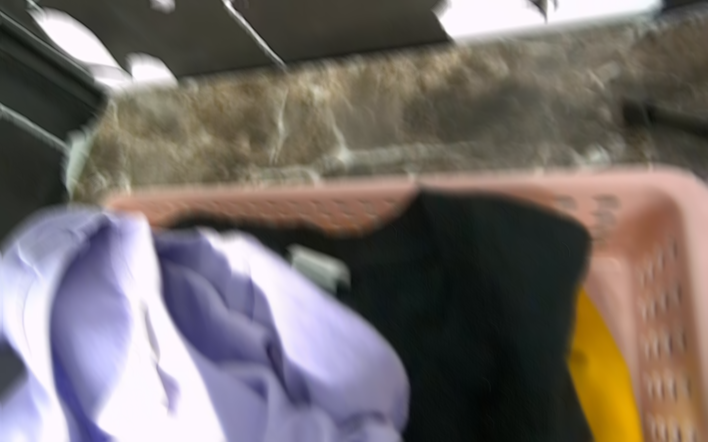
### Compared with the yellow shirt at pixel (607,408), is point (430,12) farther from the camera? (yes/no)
Yes.

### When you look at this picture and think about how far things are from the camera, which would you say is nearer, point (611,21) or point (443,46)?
point (611,21)

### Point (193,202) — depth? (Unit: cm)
28

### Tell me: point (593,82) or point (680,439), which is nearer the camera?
point (680,439)

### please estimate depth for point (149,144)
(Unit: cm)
43

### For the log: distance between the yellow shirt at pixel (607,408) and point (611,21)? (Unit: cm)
22

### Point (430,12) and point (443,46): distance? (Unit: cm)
3

